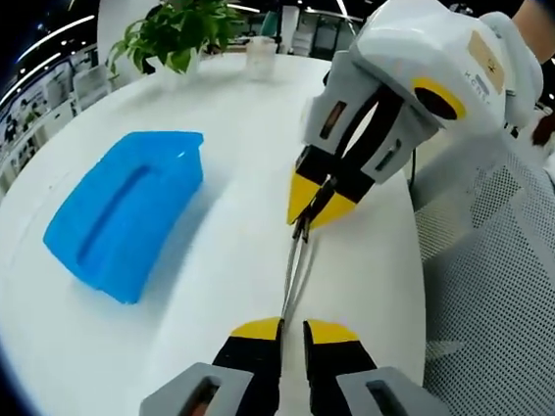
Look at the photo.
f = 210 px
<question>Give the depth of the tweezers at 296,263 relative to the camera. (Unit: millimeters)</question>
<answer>approximately 163 millimeters</answer>
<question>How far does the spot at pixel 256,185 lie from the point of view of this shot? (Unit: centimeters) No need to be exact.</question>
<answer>approximately 22 centimeters</answer>
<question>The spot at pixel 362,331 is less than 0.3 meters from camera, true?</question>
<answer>yes</answer>
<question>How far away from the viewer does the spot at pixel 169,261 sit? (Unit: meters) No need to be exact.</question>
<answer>approximately 0.16 meters</answer>
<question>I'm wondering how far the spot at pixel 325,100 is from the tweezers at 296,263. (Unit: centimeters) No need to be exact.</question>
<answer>approximately 12 centimeters</answer>
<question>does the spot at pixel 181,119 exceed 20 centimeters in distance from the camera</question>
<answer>yes</answer>
